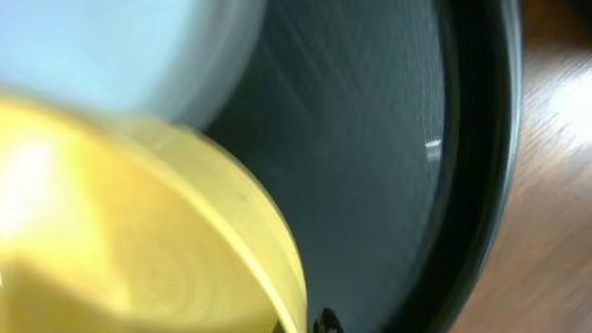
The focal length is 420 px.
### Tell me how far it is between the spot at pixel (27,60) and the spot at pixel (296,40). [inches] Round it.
About 4 inches apart.

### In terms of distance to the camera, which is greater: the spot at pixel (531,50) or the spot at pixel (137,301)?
The more distant is the spot at pixel (531,50).

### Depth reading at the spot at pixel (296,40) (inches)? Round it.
The depth is 6 inches.

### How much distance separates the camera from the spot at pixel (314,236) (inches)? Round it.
Roughly 7 inches from the viewpoint.

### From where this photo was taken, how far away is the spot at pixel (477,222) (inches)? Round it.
It's about 6 inches away.

